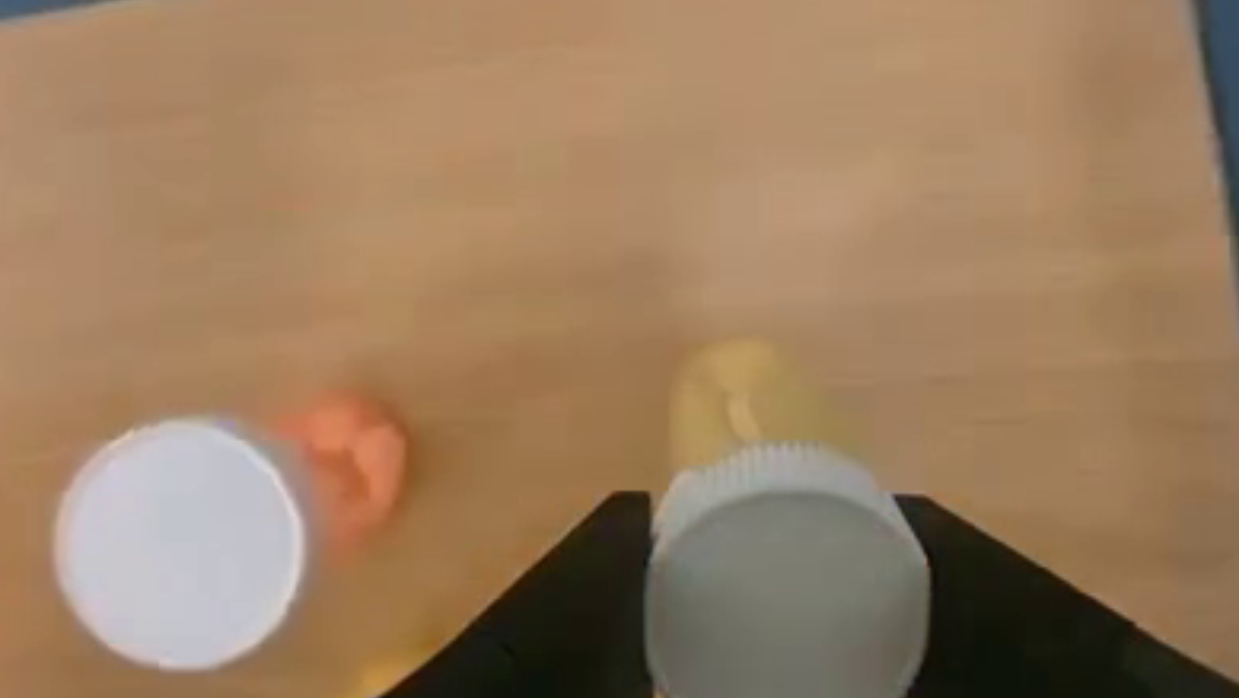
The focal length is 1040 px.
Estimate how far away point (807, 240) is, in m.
0.170
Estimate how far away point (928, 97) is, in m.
0.170
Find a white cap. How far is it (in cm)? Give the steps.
Location: (183, 524)
Edges: (55, 543), (307, 543)
Size in the image = 307 - 55 = 252 px
Physical size ~ 2.7 cm
Distance from the camera = focal length * physical size / size in the image = 1040 * 2.7 / 252 = 11.1 cm
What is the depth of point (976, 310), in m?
0.172
